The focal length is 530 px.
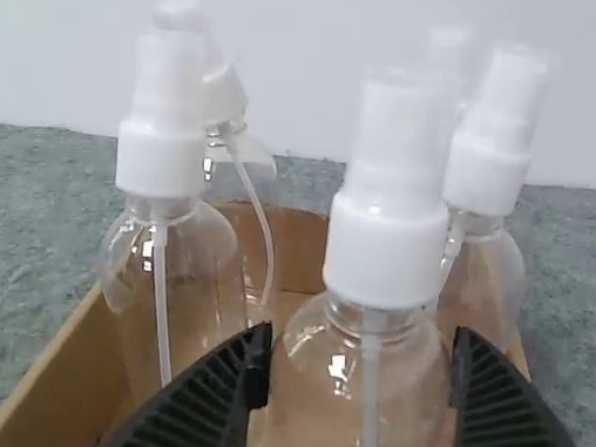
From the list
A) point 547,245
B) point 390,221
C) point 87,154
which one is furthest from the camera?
point 87,154

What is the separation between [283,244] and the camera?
249 millimetres

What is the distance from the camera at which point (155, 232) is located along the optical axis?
14.4 cm

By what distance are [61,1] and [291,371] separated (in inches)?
14.53

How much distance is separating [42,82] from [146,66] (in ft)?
1.100

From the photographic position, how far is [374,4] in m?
0.332

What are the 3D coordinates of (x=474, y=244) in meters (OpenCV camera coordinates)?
(0.047, 0.006, 0.138)

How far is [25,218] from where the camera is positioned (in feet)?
1.091

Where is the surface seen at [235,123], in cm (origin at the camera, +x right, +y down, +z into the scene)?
(-2.2, -3.5, 19.0)

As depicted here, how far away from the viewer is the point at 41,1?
1.281 ft

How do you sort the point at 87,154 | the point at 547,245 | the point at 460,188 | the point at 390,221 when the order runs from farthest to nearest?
the point at 87,154
the point at 547,245
the point at 460,188
the point at 390,221

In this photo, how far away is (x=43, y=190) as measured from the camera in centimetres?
35.9

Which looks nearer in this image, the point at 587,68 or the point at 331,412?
the point at 331,412

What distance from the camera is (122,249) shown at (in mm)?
150

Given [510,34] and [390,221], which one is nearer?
[390,221]

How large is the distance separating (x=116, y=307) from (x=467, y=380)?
103 mm

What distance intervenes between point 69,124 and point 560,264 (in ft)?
1.194

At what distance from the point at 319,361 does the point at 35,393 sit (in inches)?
3.86

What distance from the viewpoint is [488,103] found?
0.398 ft

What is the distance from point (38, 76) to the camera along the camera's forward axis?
0.417 meters

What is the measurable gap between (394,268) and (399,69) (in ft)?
0.933

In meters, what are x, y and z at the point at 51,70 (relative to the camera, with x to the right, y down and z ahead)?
(-0.183, -0.114, 0.413)

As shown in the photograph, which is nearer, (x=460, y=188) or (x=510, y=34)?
(x=460, y=188)
